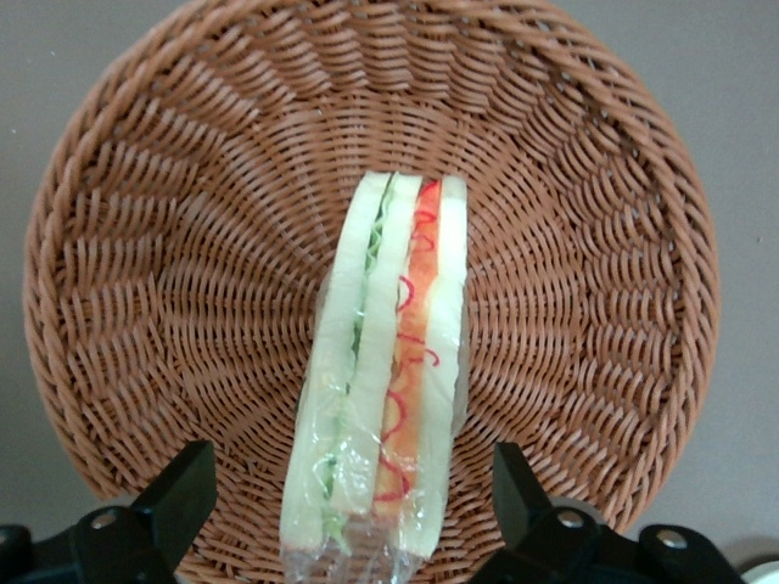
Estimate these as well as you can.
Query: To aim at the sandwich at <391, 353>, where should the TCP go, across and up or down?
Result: 12 millimeters to the right, then 34 millimeters up
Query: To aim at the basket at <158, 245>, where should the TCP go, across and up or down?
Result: 104 millimeters to the left, then 66 millimeters up
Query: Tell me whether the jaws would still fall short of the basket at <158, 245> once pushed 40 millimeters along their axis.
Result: Yes
